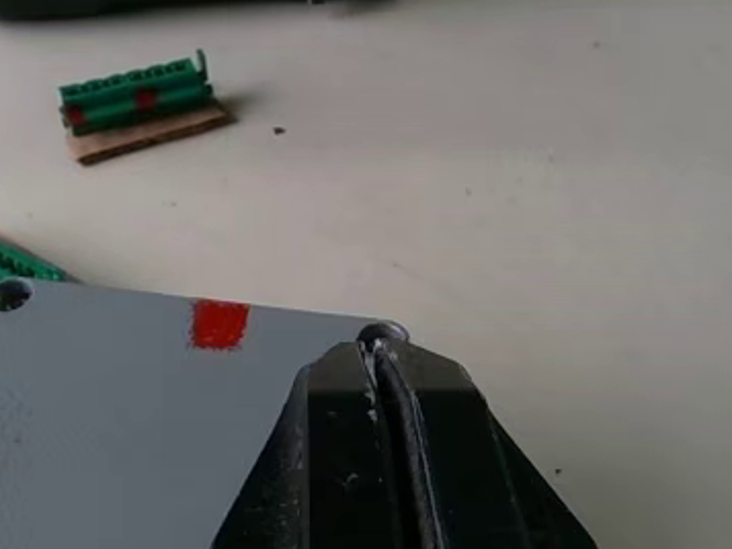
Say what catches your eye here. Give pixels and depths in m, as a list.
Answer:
- grey lid (50,488): 0.118 m

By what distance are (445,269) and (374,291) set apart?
21 mm

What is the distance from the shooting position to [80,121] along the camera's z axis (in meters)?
0.24

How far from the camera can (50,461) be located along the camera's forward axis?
0.398 ft

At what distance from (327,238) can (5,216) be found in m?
0.10

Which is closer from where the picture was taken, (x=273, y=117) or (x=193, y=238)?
(x=193, y=238)

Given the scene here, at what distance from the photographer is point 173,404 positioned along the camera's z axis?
129 mm

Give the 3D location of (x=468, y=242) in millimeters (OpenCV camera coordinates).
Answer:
(28, -9, 228)

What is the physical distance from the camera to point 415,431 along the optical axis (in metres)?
0.07

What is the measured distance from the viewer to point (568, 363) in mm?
201

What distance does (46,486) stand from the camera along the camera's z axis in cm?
11.8

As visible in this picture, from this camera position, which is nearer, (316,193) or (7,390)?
(7,390)

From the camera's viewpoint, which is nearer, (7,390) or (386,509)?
(386,509)

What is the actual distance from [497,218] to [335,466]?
0.573 ft

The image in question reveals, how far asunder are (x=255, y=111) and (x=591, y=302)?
4.85 inches

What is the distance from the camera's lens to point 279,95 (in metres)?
0.27

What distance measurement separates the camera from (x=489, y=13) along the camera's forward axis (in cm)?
30.4

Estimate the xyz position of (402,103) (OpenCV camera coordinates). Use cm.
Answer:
(1.2, -5.6, 26.8)
